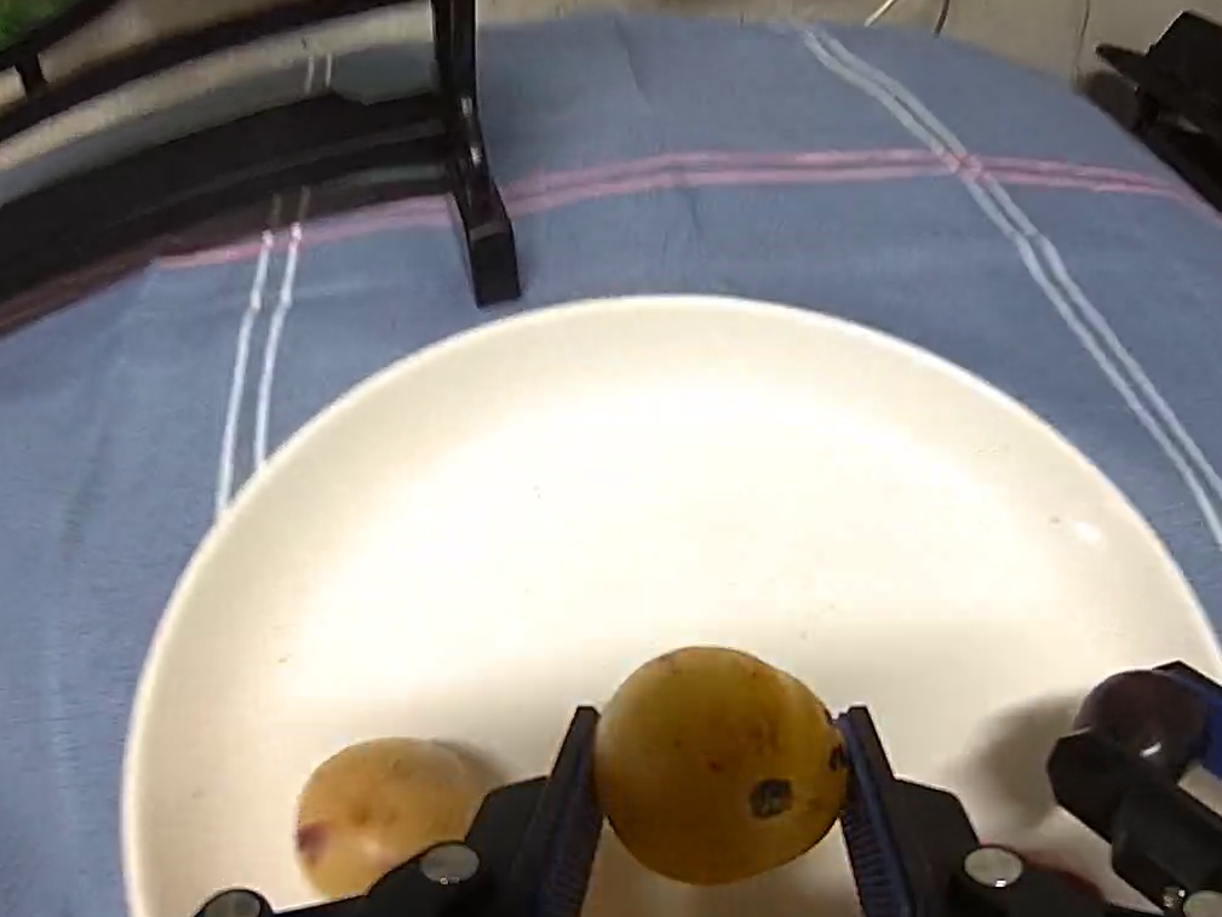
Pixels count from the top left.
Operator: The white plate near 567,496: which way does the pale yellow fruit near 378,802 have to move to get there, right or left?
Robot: right
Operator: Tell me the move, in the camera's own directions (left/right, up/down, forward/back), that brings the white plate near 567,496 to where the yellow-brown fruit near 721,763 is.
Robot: right 39 millimeters, down 41 millimeters, back 95 millimeters
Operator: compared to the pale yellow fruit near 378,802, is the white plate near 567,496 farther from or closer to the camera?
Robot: farther
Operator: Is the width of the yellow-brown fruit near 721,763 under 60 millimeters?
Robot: yep
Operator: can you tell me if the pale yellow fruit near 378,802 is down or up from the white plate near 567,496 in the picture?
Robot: down
